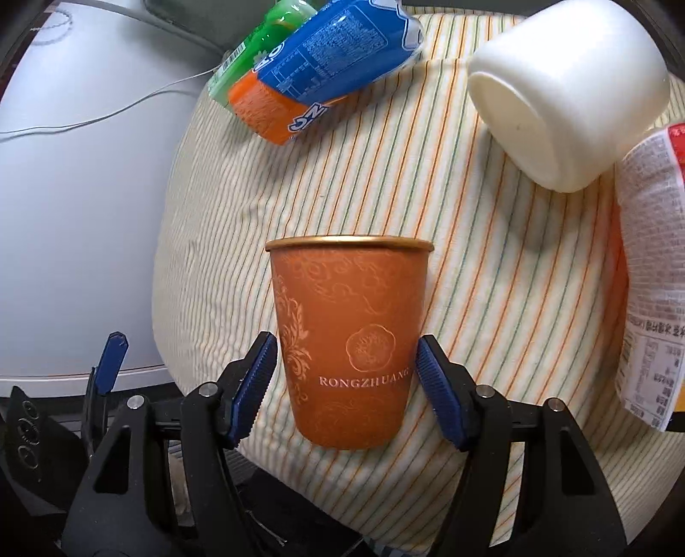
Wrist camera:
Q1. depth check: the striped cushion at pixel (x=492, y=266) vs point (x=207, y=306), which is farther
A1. point (x=207, y=306)

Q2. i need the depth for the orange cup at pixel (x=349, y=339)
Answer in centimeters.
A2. 8.7

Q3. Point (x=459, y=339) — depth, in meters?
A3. 0.113

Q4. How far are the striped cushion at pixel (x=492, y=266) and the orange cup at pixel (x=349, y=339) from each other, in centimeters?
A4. 7.3

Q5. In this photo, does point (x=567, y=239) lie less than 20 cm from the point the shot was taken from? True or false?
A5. True

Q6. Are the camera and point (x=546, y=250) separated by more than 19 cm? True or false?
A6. False

